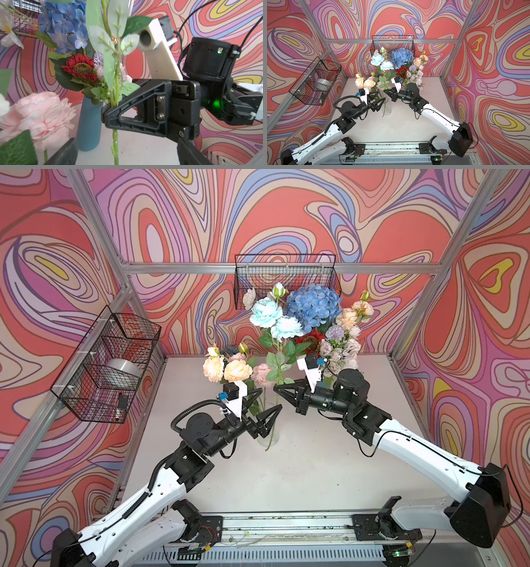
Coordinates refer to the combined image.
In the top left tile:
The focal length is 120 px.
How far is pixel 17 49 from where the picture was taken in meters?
0.43

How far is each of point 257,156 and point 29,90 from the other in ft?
2.71

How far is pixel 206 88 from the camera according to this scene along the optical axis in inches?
8.43

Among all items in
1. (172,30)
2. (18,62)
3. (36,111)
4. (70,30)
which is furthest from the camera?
(18,62)

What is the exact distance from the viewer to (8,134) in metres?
0.12

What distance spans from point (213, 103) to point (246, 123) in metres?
0.06

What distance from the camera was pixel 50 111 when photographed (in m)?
0.13

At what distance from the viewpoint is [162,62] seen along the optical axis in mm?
165

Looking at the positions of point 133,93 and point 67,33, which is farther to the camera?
point 67,33

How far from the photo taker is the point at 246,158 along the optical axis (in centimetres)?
59.1

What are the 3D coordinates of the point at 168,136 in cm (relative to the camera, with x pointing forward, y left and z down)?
(14.9, -4.5, 6.2)

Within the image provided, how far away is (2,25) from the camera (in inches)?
9.60

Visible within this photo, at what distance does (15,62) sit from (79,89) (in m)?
0.32

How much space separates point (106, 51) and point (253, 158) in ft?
1.56

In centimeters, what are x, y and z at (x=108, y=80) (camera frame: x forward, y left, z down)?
(11.2, 2.3, -0.2)

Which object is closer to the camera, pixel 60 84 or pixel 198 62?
pixel 198 62

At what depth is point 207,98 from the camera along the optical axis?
0.22 metres
